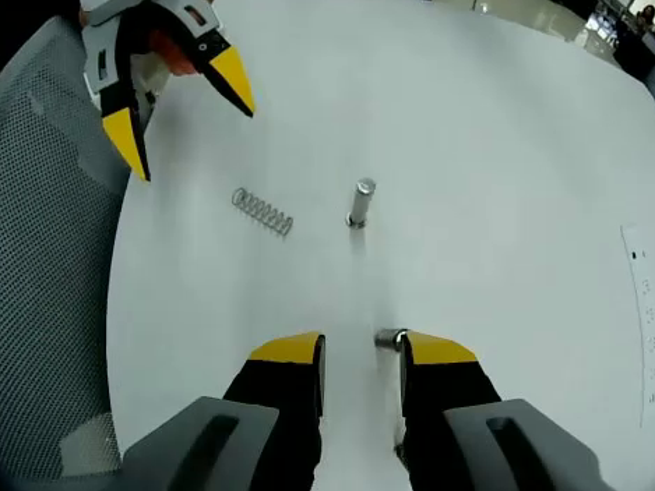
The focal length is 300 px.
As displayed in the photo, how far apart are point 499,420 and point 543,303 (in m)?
0.229

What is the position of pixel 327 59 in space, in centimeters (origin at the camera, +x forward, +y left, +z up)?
(30.1, 0.4, 21.9)

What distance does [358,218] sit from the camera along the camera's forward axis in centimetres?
22.3

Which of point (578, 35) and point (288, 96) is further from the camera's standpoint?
point (578, 35)

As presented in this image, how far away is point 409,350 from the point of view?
95 millimetres

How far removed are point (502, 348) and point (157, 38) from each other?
37.5 cm

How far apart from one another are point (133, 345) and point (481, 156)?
14.49 inches

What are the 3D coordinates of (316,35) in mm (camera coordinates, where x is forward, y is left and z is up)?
(318, 20, 274)

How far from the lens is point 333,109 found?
275mm

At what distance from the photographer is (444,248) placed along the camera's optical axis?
0.232m

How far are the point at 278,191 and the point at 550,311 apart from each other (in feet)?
0.891

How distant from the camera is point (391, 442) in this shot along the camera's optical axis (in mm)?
181

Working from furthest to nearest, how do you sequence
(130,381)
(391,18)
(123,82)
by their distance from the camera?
(391,18), (130,381), (123,82)

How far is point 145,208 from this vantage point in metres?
0.233

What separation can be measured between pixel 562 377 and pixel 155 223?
395 mm

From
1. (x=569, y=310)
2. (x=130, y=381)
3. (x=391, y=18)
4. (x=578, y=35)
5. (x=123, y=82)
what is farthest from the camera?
(x=578, y=35)

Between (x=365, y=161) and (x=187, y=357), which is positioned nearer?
(x=187, y=357)

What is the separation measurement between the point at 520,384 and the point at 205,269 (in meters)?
0.276

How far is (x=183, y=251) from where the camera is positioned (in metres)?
0.223

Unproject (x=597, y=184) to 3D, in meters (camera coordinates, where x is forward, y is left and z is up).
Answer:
(0.264, -0.354, 0.067)

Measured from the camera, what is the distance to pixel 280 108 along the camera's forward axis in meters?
0.273

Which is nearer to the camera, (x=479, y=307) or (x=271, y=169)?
(x=479, y=307)

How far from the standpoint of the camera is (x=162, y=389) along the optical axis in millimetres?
187
